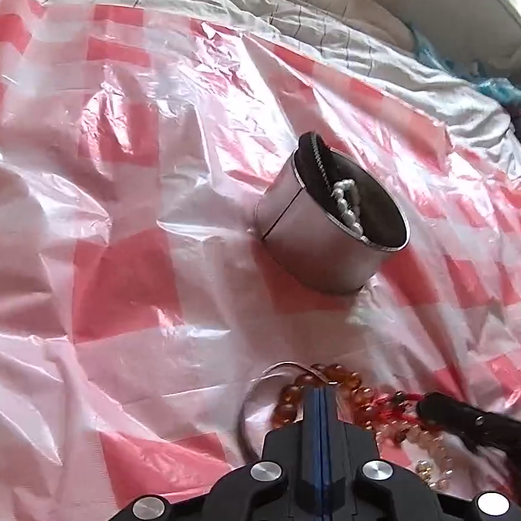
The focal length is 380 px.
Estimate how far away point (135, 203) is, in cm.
18.8
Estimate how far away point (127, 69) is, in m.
0.219
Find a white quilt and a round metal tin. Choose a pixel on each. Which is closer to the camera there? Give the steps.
White quilt: at (314, 22), depth ≈ 58.2 cm
Round metal tin: at (314, 247), depth ≈ 22.1 cm
Comparison: 22.1 < 58.2
Closer to the camera: round metal tin
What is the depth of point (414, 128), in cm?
50.3
